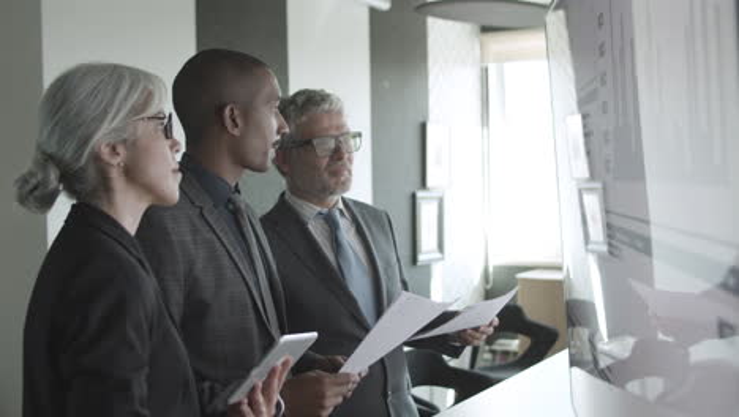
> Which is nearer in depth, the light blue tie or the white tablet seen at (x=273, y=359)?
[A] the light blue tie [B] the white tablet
B
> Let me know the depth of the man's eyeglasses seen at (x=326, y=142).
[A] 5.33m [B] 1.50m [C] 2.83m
C
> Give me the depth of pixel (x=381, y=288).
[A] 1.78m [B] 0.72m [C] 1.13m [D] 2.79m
D
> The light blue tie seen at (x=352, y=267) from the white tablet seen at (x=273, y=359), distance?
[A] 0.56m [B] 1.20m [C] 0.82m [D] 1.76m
C
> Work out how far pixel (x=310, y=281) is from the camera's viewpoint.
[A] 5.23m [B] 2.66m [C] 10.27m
B
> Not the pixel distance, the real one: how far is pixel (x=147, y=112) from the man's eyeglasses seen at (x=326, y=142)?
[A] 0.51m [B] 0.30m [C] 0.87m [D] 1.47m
C
